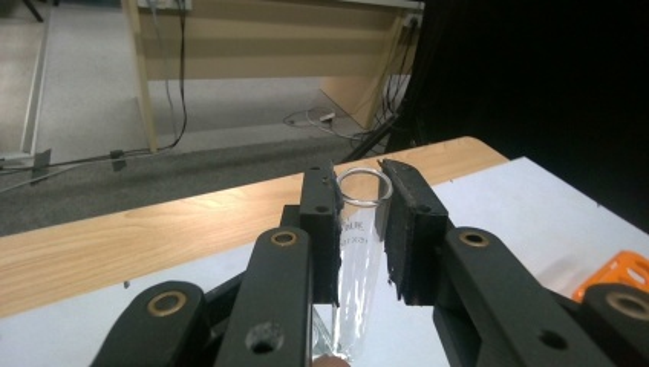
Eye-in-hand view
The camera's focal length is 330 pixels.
What's the extra depth of the point at column 81, row 294 beyond the point at column 294, row 246? A rough figure will do. Around 176 mm.
How far from the point at column 427, row 170 is the point at column 81, row 294? A rough figure will do. Around 445 mm.
From the viewpoint of this shot, is the point at column 467, row 254 under 100 mm away? (yes/no) Yes.
Estimate the camera's range to the point at column 427, row 170. A rough figure will do. Around 512 mm.
What's the distance to the point at column 437, row 112 from the camera position? A rough figure will do. Around 1479 mm.
